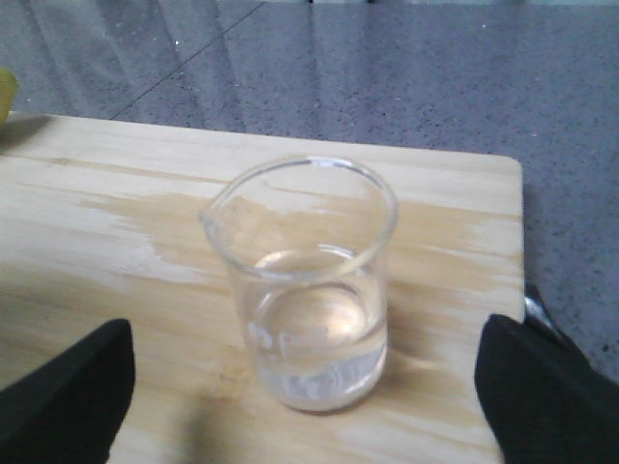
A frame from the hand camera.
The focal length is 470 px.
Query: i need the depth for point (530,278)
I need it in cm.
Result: It's 19.8 centimeters away.
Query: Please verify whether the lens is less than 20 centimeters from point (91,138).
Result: No
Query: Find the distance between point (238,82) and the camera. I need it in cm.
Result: The depth is 38.4 centimeters.
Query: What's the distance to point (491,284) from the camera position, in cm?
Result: It's 17.4 centimeters away.
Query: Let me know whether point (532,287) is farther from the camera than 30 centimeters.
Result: No
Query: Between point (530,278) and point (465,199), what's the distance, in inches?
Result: Best guess: 1.7 inches.
